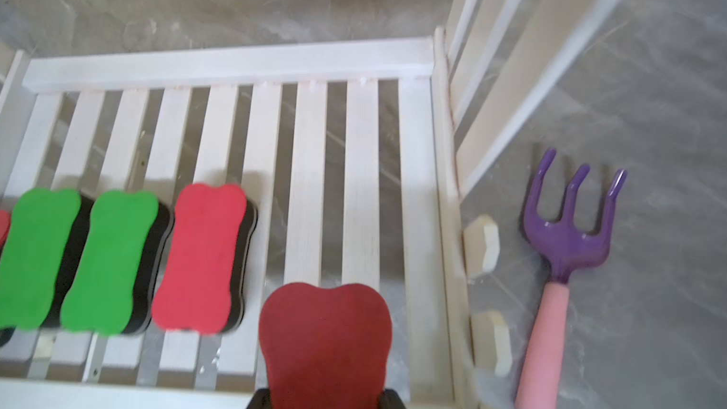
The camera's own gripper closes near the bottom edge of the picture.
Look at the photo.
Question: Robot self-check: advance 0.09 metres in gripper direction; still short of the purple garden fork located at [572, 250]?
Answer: yes

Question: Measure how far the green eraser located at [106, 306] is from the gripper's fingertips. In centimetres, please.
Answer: 12.3

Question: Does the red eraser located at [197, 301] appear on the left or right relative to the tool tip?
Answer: left

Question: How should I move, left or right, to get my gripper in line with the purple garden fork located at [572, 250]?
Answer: right

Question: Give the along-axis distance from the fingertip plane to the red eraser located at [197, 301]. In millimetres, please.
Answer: 57

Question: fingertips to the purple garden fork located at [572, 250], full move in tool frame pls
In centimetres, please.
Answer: 21.9 right, 5.7 down, 18.2 forward

